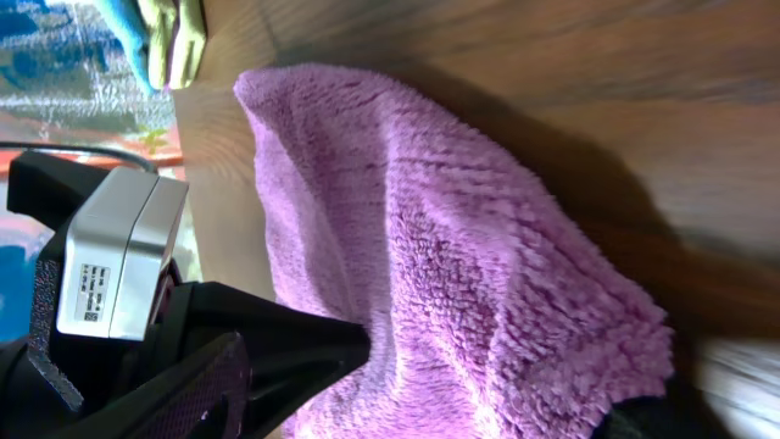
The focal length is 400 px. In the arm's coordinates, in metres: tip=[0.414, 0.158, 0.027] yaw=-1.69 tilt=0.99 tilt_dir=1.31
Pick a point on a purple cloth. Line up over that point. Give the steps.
Purple cloth: at (429, 249)
Going straight down, the gripper lands at: (452, 334)
Offset right in the image ≈ -0.013 m
Offset up in the image ≈ 0.020 m
Image right, in the arm's axes = (cos(yaw), sin(yaw)) = (cos(-1.69), sin(-1.69)) = (-0.119, -0.993)
Image up, in the arm's axes = (-sin(yaw), cos(yaw)) = (0.993, -0.119)
Move = offset right * image right + offset up * image up = -0.013 * (-0.119, -0.993) + 0.020 * (0.993, -0.119) = (0.021, 0.011) m
Target = tip + move = (0.414, 0.158) + (0.021, 0.011) = (0.435, 0.169) m
Distance to move = sqrt(0.021^2 + 0.011^2) = 0.024 m
Lined up before the move (within 0.02 m)? 0.024 >= 0.02, so no
